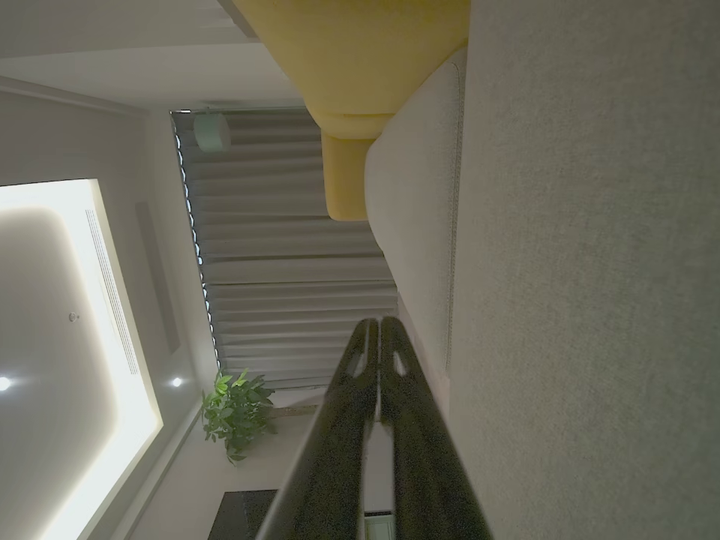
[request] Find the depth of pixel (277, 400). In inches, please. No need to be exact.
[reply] 157 in.
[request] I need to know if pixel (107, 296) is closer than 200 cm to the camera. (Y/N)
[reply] N.
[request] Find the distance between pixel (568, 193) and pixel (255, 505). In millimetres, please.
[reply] 3245 mm.
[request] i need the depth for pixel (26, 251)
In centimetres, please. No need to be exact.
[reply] 233 cm.
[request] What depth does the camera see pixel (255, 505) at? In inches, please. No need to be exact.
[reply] 106 in.
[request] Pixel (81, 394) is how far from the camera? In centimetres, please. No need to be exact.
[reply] 253 cm.
